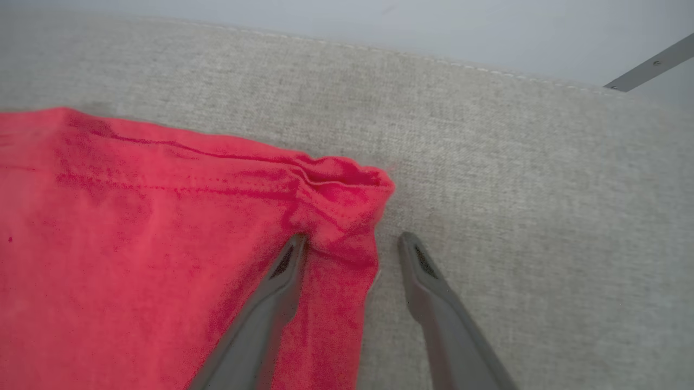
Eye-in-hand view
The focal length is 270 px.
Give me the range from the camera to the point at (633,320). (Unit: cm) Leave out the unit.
11.3
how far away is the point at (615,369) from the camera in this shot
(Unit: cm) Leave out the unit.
11.0
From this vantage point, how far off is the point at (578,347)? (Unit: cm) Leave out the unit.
10.9
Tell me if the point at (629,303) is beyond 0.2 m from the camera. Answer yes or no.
no
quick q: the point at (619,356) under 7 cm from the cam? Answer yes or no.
no
